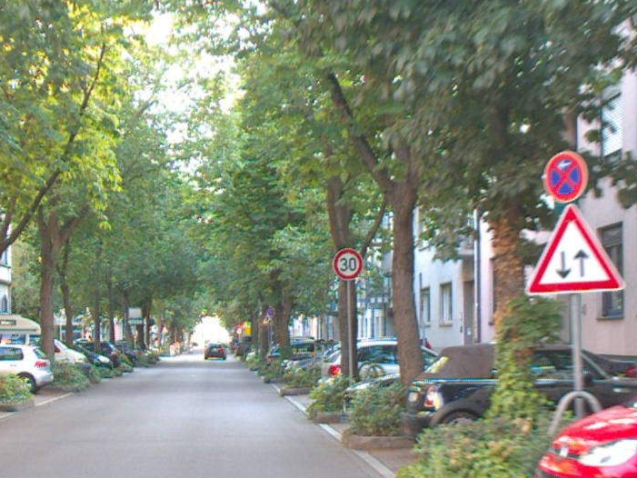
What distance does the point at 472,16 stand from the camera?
13599 mm

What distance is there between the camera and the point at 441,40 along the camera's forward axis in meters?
12.9

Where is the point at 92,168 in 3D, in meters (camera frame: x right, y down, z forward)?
(-5.84, -1.73, 37.72)

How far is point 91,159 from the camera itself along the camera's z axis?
35.2 metres

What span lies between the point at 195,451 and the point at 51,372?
26624mm

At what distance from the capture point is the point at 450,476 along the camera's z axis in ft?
41.7

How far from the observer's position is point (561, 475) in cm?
1065

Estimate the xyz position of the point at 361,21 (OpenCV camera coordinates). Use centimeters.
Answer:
(38, -187, 1341)

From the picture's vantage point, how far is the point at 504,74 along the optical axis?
1264 cm

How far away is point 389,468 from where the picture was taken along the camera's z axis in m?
17.7

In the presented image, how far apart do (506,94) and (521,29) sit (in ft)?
2.32

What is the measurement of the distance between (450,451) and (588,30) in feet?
12.5

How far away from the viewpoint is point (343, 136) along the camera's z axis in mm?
25189

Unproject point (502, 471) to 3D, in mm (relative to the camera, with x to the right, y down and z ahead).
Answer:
(1558, 1872, 12412)

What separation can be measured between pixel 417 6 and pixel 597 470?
4.95 m

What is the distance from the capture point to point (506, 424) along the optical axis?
1352cm

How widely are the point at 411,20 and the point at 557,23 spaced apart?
2.51 m
